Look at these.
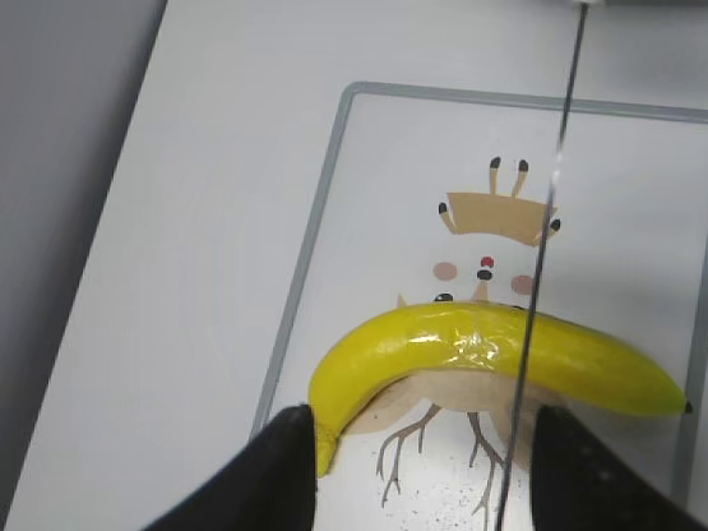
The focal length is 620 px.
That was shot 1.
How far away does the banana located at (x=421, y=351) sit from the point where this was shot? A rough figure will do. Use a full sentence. From the look of it, the banana located at (x=421, y=351) is 301 mm from the camera.
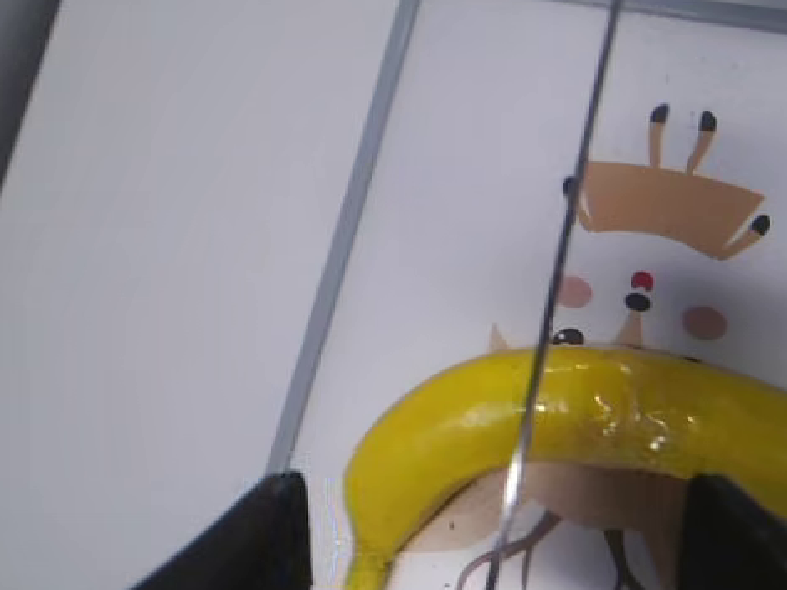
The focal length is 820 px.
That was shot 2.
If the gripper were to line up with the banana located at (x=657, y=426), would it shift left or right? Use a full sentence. To center on the banana located at (x=657, y=426), the arm must translate right.
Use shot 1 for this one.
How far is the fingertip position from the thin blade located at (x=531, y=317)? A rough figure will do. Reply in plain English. Straight-line range from the fingertips to the thin blade located at (x=531, y=317): 190 mm.
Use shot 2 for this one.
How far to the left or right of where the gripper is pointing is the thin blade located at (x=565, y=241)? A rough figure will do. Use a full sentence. For the fingers to line up with the thin blade located at (x=565, y=241), the hand should shift 27 mm to the right.
